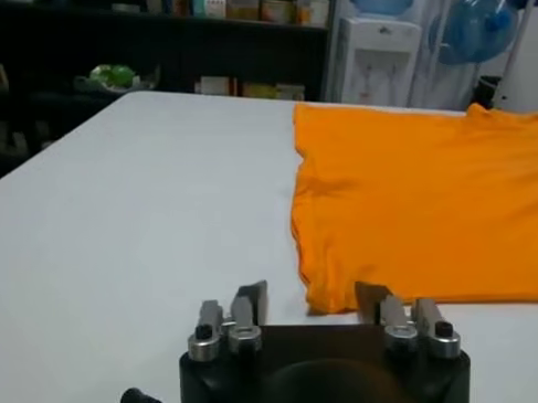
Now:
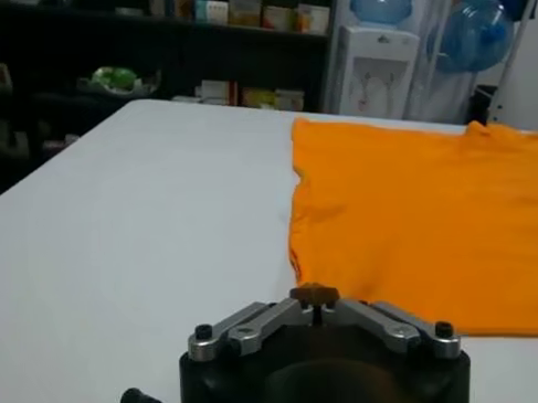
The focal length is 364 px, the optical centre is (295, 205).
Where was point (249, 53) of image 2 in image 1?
[248, 48]
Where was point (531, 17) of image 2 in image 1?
[536, 4]
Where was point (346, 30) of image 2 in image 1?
[346, 22]
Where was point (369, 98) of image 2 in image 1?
[371, 91]
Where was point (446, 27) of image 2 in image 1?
[449, 16]
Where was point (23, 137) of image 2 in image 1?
[21, 138]
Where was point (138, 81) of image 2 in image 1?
[136, 78]
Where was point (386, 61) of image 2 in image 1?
[387, 52]
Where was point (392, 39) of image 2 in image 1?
[394, 30]
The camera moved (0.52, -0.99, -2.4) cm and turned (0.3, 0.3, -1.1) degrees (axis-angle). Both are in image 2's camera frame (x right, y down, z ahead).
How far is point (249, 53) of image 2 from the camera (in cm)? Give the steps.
Same point in image 1: (248, 48)
Lens distortion: small
Without the rotation = (248, 48) rotated by (-0.3, -0.3, 1.1) degrees = (249, 49)
Disparity in y = 49 - 53 = -4 px, too small to triangulate
Depth ≈ 185.7 cm
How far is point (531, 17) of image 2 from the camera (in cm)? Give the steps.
Same point in image 1: (536, 4)
Lens distortion: small
Without the rotation = (536, 4) rotated by (-0.3, -0.3, 1.1) degrees = (536, 12)
Disparity in x = 536 - 531 = 5 px, too small to triangulate
Depth ≈ 148.8 cm
